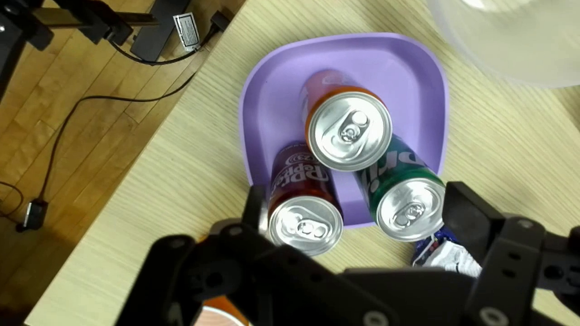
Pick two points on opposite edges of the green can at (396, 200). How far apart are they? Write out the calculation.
Physical span: about 5.3 cm
Opposite edges: (375, 221), (429, 169)
Span in the image = sqrt((429 - 375)^2 + (221 - 169)^2) = 75 px
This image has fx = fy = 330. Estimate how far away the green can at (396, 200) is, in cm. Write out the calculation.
Depth = focal length * physical span / span in the image = 330 * 5.3 / 75 = 23.3 cm
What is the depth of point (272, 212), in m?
0.227
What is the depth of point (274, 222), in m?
0.230
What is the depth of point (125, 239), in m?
0.367
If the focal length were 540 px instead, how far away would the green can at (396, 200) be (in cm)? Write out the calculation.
Depth = focal length * physical span / span in the image = 540 * 5.3 / 75 = 38.2 cm
